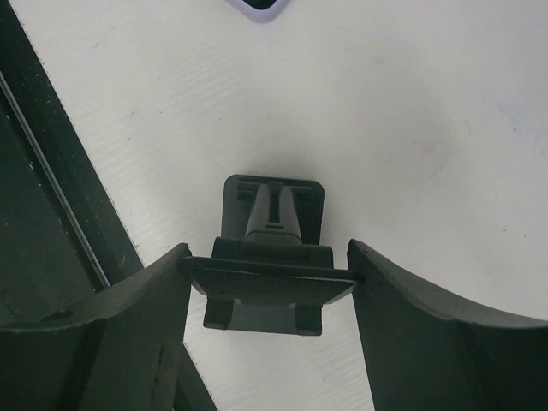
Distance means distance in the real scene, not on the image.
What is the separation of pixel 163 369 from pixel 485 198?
254 millimetres

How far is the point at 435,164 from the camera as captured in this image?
0.253 metres

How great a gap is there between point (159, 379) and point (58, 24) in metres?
0.267

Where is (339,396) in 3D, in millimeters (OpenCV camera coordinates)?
(49, 142, 253)

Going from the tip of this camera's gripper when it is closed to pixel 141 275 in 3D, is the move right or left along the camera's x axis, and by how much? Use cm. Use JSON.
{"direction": "left", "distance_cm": 4.1}

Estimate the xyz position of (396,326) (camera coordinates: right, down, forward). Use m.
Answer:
(0.034, 0.032, 0.092)

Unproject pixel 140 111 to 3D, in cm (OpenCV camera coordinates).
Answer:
(-10.0, -7.3, 24.6)

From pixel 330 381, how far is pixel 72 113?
0.916ft

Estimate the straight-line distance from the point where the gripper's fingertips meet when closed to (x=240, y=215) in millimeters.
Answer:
86

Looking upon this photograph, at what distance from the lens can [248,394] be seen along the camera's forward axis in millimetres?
251

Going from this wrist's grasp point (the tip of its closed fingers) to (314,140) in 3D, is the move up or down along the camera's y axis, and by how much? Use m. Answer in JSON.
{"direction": "up", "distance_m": 0.069}

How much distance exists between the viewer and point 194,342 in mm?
250

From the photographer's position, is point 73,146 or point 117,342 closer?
point 117,342

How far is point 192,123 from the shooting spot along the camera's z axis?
0.247m

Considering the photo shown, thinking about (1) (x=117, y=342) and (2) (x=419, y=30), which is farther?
(2) (x=419, y=30)

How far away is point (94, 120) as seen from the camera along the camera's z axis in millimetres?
245

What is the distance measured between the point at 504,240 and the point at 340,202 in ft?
0.431

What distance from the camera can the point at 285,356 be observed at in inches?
9.91

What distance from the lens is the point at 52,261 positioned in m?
0.242

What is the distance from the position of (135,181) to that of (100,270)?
0.233ft

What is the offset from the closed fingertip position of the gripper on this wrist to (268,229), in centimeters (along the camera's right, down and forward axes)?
(-0.2, -0.9, 0.4)

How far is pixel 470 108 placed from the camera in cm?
25.3

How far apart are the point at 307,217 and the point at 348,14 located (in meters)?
0.156

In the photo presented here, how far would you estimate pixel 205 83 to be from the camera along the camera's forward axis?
247mm

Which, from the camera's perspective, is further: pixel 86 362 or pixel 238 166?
pixel 238 166
